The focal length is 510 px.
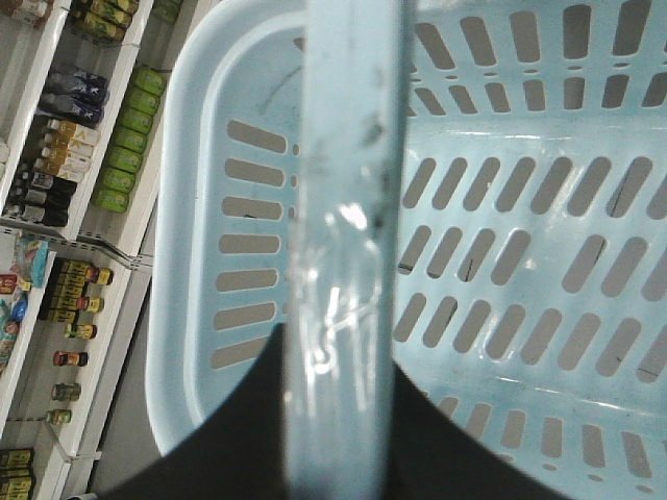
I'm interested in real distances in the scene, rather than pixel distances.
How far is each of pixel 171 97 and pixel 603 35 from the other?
0.542 feet

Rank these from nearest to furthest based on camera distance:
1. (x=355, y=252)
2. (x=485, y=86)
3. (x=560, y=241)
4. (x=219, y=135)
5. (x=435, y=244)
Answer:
(x=355, y=252) < (x=219, y=135) < (x=485, y=86) < (x=560, y=241) < (x=435, y=244)

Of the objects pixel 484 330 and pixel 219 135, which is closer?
pixel 219 135

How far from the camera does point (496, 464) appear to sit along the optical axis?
0.237 ft

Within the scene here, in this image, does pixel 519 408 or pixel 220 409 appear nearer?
pixel 220 409

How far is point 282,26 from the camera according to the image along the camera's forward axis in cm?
19.7

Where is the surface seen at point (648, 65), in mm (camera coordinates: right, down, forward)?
(128, -64, 204)

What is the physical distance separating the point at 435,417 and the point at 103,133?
239.7 cm

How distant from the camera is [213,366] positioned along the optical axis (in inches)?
9.66

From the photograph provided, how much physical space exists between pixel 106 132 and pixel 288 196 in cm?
219.5

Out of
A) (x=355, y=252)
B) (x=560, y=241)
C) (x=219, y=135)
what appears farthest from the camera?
(x=560, y=241)

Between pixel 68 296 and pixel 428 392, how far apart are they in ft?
8.446

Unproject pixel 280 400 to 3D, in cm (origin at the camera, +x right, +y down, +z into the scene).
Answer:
(-0.7, 2.8, 8.4)

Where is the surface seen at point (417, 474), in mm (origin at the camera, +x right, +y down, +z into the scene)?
(12, 32, 68)

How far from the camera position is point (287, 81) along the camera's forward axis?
22.6cm

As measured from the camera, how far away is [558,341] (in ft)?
0.907

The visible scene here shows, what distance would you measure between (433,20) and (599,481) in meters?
0.202

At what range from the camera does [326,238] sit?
0.257 ft

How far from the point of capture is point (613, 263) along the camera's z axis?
266mm

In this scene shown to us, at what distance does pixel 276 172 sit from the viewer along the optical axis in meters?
0.265

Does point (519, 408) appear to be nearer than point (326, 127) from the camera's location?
No

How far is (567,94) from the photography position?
0.240 metres

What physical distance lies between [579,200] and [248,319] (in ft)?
0.603
